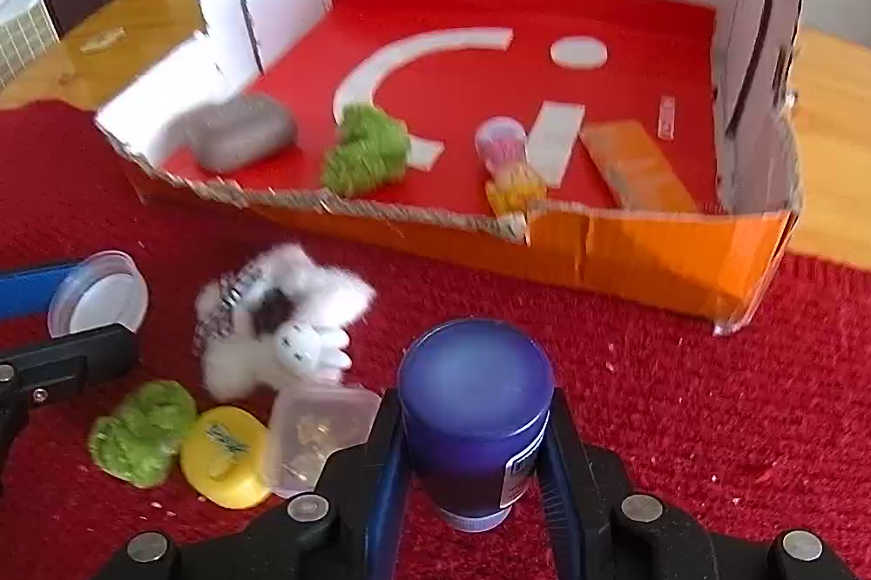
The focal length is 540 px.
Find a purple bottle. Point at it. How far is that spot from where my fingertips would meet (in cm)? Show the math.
Where the fingertips would meet: at (477, 420), depth ~ 12.9 cm
Purple bottle: at (476, 387), depth ~ 9.8 cm
Ahead = object depth - fingertip depth = 9.8 - 12.9 = -3.1 cm
Right of the fingertips ~ -0.1 cm
Down from the fingertips ~ -1.5 cm
Total distance = sqrt(ahead**2 + right**2 + down**2) = sqrt((-3.1)**2 + (-0.1)**2 + (-1.5)**2) = 3.4 cm
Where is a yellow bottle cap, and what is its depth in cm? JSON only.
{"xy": [219, 457], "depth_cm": 13.7}
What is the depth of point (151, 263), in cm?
20.7
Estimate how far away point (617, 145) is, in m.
0.226
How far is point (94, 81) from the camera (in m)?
0.349
